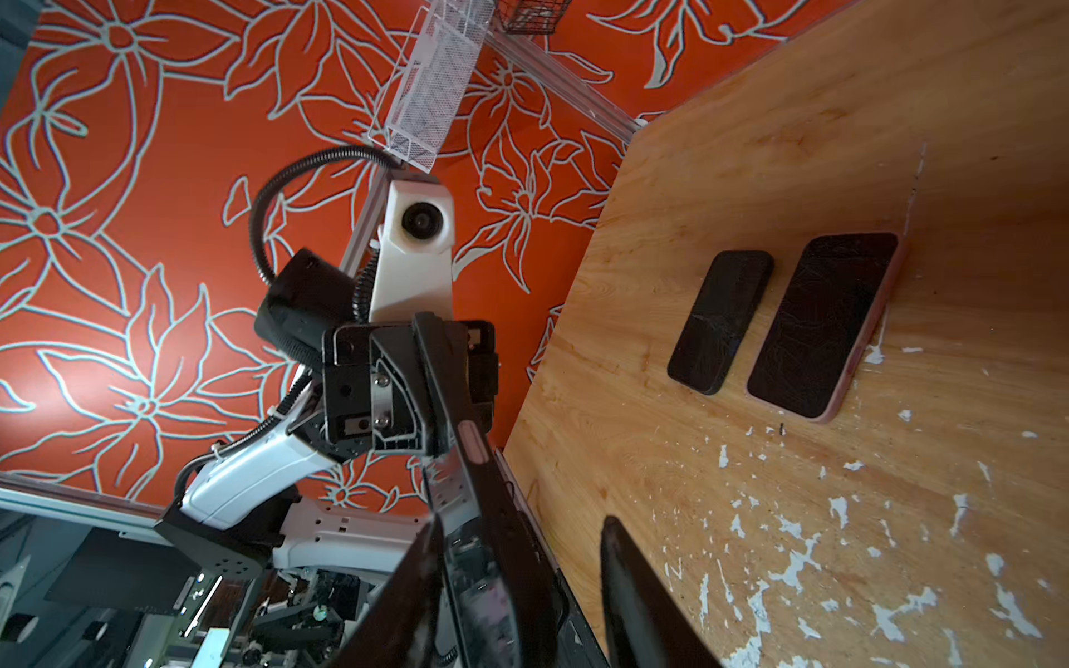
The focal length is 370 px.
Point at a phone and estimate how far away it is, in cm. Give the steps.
Pixel: (736, 279)
Edge pixels: (689, 387), (749, 250)
Apparent size = √((749 − 689)² + (387 − 250)²) = 150 px
Real size ≈ 15.1 cm
Depth = focal length × real size / apparent size = 370 × 15.1 / 150 = 37.2 cm
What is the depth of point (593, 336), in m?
0.65
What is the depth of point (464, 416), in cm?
12.3
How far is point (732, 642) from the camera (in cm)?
28.8
